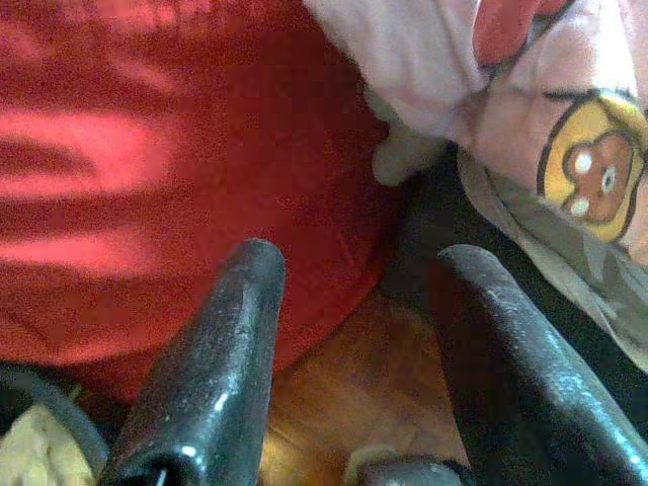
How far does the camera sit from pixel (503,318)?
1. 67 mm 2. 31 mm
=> 1.
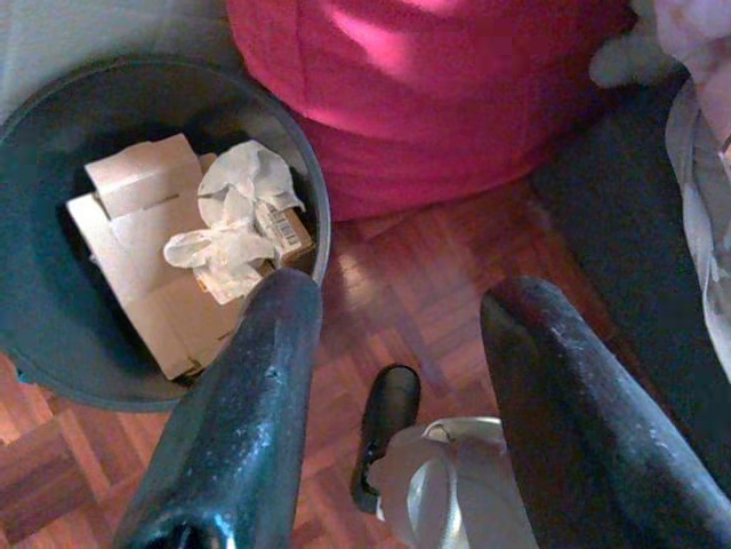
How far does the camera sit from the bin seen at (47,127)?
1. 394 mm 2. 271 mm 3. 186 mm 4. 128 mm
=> 1.
